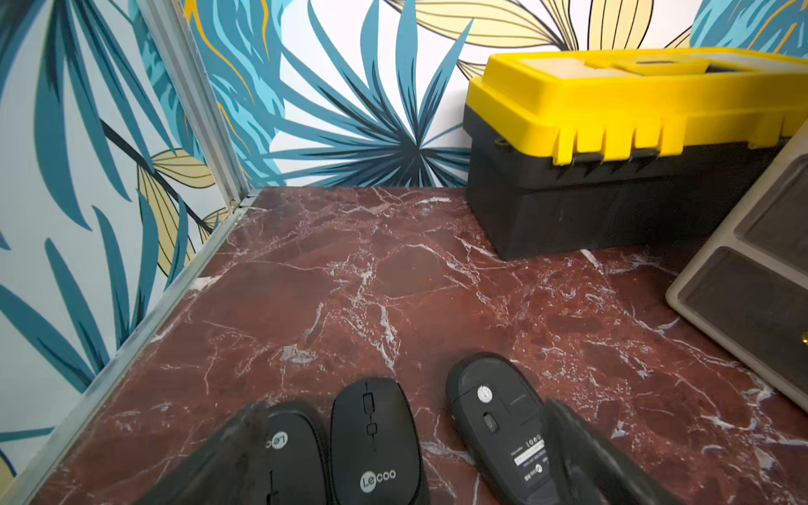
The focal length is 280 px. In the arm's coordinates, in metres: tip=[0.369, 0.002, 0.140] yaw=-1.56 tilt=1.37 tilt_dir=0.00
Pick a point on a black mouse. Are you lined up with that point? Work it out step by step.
Black mouse: pixel (377, 467)
Going straight down, the gripper lands at: (398, 499)
Error right in the image ~ -0.013 m
Error up in the image ~ 0.015 m
Image right, in the arm's axes = (cos(yaw), sin(yaw)) = (cos(-1.56), sin(-1.56)) = (0.011, -1.000)
Image up, in the arm's axes = (-sin(yaw), cos(yaw)) = (1.000, 0.011)
Move = error right * image right + error up * image up = -0.013 * (0.011, -1.000) + 0.015 * (1.000, 0.011) = (0.015, 0.013) m
New position = tip + move = (0.369, 0.002) + (0.015, 0.013) = (0.384, 0.015) m
Length of the move = sqrt(0.015**2 + 0.013**2) = 0.01985 m
Lined up (within 0.02 m)? 0.01985 < 0.02, so yes
